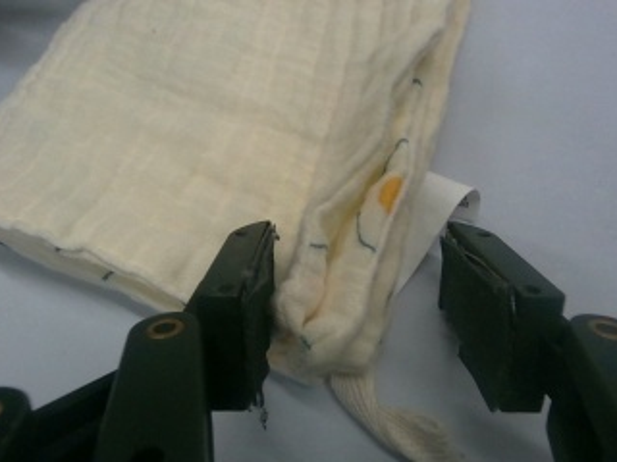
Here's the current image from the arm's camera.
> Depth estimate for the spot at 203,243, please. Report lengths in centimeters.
Roughly 12.6 cm.
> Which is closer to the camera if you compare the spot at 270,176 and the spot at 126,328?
The spot at 126,328.
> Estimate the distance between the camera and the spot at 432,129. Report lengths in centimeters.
Roughly 11.8 cm.
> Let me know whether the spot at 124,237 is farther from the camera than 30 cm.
Nope.
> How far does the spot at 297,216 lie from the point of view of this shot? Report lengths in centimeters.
Roughly 12.5 cm.
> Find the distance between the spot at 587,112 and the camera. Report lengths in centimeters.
Roughly 12.5 cm.
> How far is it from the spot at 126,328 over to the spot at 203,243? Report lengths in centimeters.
Roughly 3.1 cm.
